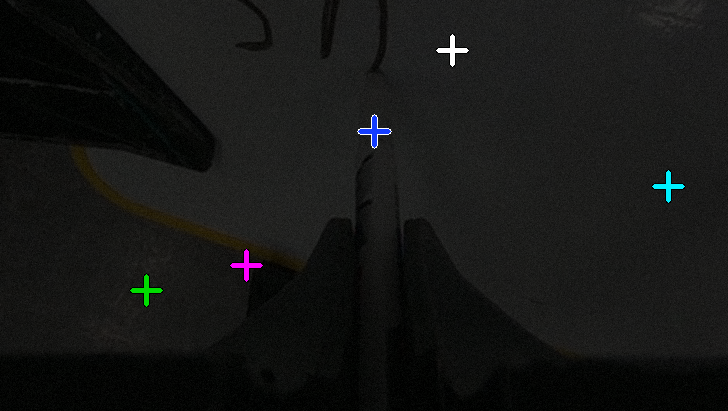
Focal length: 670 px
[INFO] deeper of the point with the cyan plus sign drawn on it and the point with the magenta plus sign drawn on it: point with the magenta plus sign drawn on it
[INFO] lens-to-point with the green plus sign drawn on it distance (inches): 11
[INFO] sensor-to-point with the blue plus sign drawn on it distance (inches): 6
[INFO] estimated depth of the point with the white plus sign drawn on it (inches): 7
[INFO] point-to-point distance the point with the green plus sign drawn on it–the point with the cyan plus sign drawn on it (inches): 8
